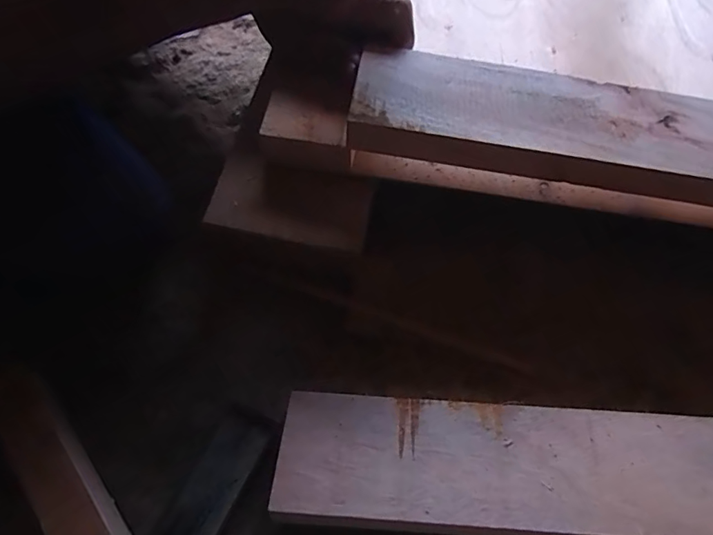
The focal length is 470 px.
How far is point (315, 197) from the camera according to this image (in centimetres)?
36.2

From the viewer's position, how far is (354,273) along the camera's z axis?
372 mm

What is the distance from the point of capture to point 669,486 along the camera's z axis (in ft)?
0.90

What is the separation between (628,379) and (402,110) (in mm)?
276

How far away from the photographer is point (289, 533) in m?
0.31

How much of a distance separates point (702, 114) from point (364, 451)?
1.140ft

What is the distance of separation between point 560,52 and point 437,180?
200mm

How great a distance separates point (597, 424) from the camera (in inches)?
11.84

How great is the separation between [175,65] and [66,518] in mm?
456

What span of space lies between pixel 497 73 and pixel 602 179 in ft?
0.36

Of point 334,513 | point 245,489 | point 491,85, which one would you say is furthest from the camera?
point 491,85

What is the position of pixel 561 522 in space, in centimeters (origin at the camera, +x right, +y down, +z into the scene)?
(12.2, 15.1, 26.3)

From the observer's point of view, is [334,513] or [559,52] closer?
[334,513]

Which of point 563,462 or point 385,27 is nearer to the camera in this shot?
point 563,462

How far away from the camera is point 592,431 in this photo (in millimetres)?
298

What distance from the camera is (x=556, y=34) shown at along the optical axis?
1.529 feet

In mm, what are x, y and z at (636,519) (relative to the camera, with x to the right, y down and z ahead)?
(167, 150, 262)

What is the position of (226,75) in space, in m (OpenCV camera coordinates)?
(-0.142, -0.208, 0.538)

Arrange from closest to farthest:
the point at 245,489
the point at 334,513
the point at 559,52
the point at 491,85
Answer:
the point at 334,513, the point at 245,489, the point at 491,85, the point at 559,52

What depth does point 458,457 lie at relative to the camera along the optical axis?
0.954ft

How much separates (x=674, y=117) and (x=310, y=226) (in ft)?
0.92

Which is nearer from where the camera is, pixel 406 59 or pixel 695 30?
pixel 406 59

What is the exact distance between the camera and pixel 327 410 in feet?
1.03
